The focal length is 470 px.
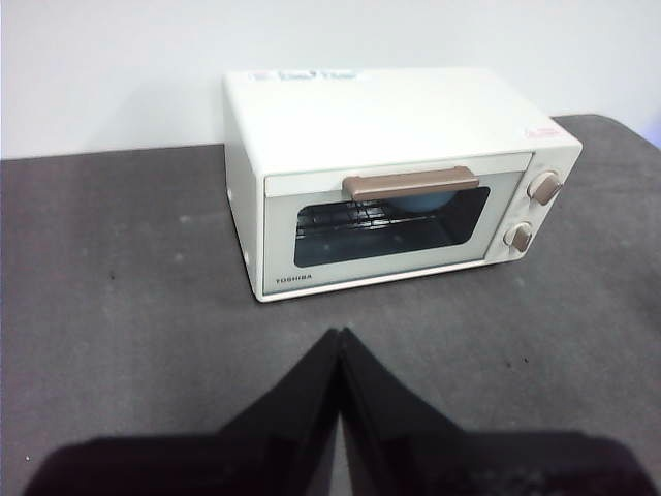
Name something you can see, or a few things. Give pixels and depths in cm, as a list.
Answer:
- beige handle (410, 184): 44.1 cm
- blue bowl (423, 202): 52.7 cm

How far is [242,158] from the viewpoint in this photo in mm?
472

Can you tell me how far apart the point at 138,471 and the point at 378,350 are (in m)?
0.487

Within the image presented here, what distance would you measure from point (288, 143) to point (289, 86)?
12.0 centimetres

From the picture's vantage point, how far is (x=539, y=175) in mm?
516

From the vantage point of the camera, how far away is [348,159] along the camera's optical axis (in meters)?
0.434

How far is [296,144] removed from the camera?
0.443 m

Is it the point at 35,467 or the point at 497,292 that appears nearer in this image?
the point at 35,467

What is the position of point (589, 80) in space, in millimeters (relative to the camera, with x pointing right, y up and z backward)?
(507, 341, -954)

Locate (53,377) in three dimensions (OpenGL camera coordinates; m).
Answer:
(-0.277, -0.125, -0.457)

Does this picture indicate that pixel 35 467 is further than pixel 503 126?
No

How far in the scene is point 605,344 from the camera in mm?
576

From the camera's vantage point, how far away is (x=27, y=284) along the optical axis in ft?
1.751

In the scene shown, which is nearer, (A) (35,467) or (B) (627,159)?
(A) (35,467)

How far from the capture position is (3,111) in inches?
25.36

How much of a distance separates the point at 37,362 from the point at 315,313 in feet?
0.941

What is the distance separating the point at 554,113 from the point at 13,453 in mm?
1041

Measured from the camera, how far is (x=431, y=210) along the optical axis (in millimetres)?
547
